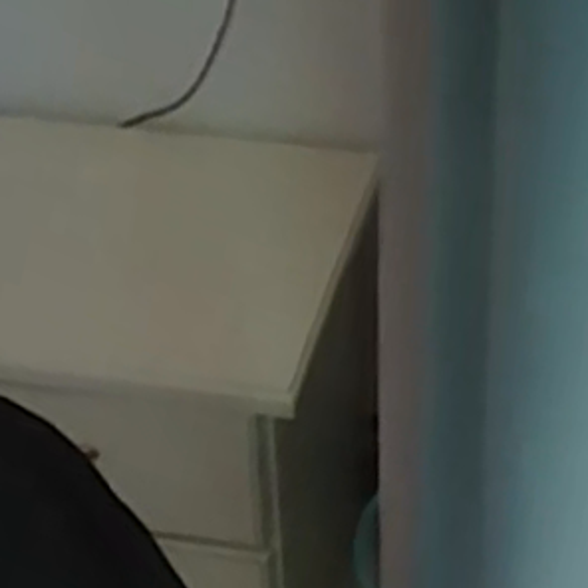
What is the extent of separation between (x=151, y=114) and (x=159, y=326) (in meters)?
0.219

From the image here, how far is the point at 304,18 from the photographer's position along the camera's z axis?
3.787 ft

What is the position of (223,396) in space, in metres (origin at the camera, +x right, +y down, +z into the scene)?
(-0.057, 0.083, 1.017)

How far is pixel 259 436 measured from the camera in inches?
40.40

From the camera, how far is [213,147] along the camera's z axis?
125.4 cm

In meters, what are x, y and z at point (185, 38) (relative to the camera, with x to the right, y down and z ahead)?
(-0.105, -0.248, 1.212)

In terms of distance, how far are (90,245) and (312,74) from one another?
30.7 centimetres

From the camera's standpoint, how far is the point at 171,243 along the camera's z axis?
4.221 feet

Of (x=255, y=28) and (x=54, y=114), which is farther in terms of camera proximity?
(x=54, y=114)

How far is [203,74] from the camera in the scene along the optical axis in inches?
48.48

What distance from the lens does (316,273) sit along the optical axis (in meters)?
1.238

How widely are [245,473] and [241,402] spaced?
0.065 m

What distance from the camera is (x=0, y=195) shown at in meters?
1.319

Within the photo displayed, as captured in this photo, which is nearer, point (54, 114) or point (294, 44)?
point (294, 44)

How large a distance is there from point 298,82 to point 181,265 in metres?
0.230

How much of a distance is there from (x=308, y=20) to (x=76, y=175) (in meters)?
0.311

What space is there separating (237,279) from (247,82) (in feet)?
0.655

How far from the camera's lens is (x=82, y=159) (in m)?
1.301

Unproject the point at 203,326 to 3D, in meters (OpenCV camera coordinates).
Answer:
(-0.093, 0.034, 1.289)

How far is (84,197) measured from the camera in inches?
51.39
